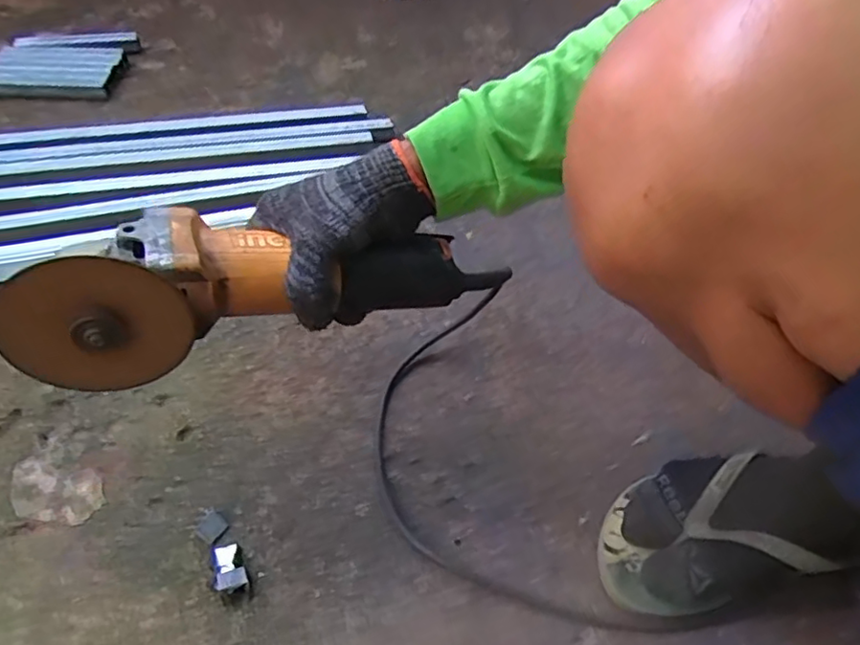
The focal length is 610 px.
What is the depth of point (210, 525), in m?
0.471
